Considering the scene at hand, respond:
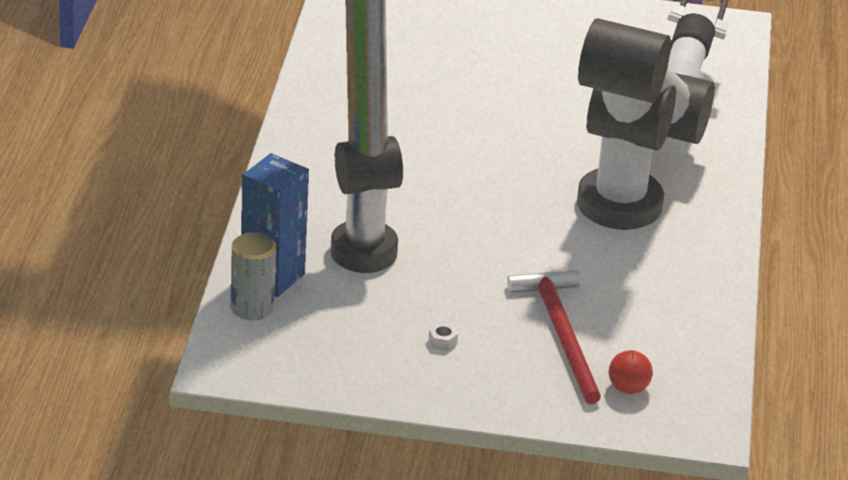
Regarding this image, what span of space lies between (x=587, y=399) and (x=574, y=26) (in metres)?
1.072

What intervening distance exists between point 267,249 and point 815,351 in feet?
6.204

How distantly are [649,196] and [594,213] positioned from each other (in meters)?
0.097

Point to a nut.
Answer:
[443,336]

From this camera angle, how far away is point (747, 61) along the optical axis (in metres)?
4.557

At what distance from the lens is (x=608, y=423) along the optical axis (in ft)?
12.204

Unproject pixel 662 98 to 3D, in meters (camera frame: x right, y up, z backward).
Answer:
(0.372, 0.220, -4.002)

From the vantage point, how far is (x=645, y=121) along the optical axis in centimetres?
400.2

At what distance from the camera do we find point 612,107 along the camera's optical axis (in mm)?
3988

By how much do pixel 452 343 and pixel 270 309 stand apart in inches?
11.04

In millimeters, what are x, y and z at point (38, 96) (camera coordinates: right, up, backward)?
(-898, 334, -5984)

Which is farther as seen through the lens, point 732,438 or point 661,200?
point 661,200

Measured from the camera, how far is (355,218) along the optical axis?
3.948 meters

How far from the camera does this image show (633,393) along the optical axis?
3.761 metres

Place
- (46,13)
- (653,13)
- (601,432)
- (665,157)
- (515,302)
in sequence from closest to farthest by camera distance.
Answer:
1. (601,432)
2. (515,302)
3. (665,157)
4. (653,13)
5. (46,13)

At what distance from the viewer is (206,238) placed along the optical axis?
219.20 inches

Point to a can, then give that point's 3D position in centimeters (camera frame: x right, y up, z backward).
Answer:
[253, 276], at (-25.3, -5.4, -381.5)

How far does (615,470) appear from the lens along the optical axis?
197.73 inches

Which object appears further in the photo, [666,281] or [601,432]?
[666,281]
